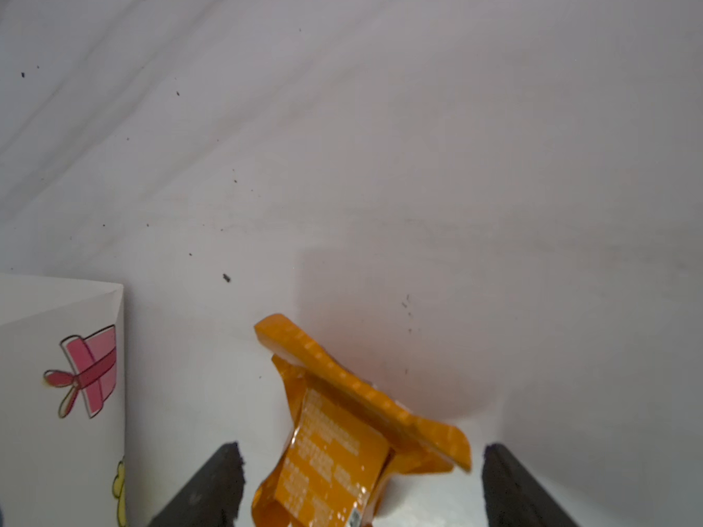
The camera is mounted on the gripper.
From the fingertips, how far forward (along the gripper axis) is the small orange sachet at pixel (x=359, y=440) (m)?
0.008

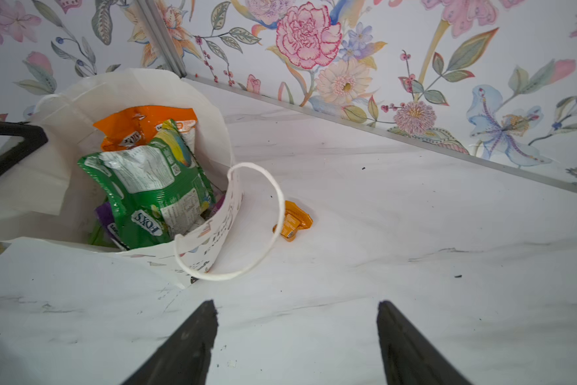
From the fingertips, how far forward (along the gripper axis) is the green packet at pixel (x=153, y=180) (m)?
0.162

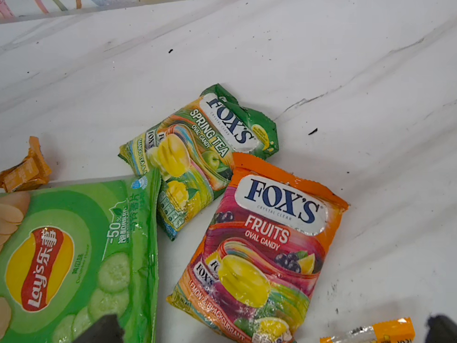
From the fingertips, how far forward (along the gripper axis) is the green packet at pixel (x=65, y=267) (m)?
0.176

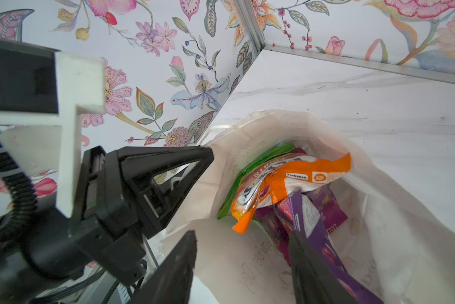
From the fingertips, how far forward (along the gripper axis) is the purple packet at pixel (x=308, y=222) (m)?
0.080

